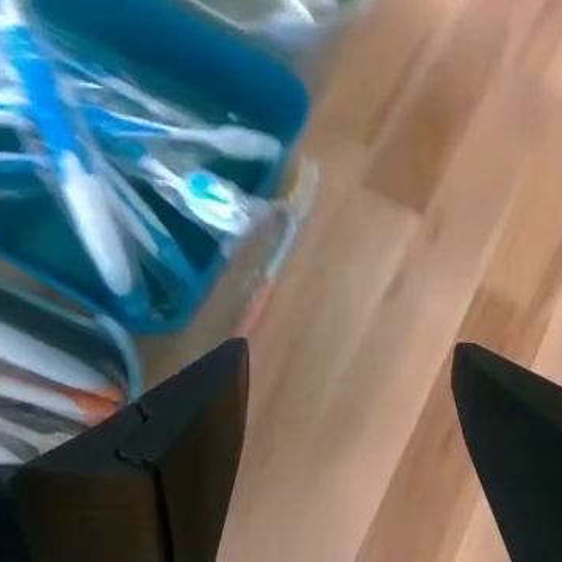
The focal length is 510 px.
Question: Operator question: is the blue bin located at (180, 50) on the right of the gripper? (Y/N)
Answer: N.

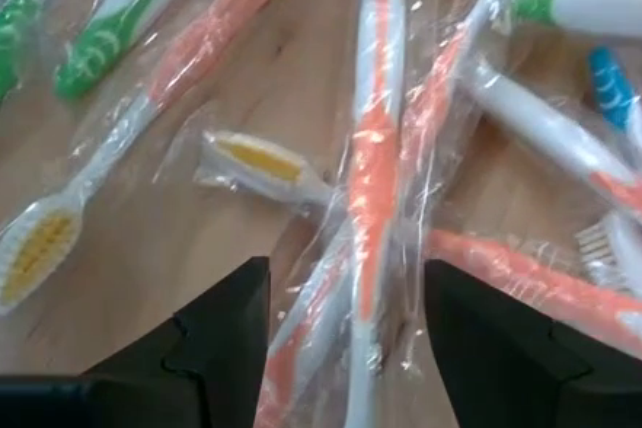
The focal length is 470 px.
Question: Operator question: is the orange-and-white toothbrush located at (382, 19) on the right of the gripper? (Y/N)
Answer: Y.

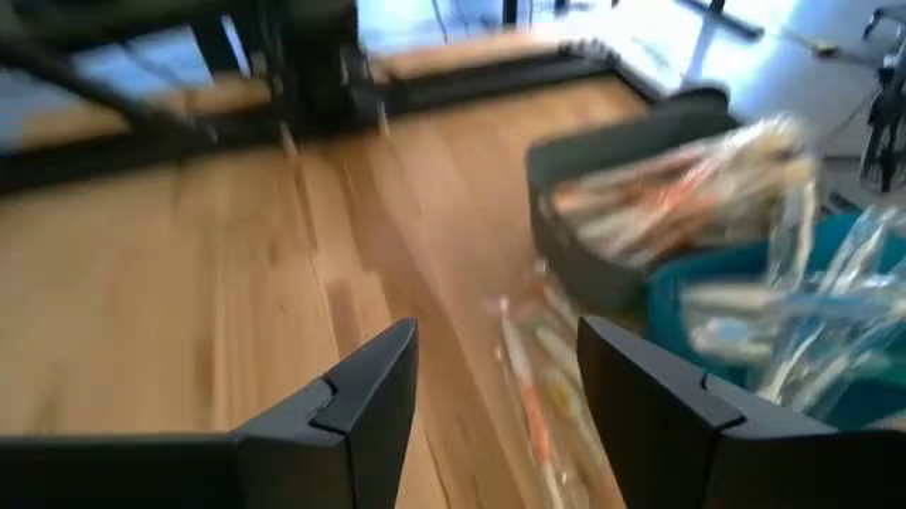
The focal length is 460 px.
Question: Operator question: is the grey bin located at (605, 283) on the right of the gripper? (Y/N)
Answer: Y.

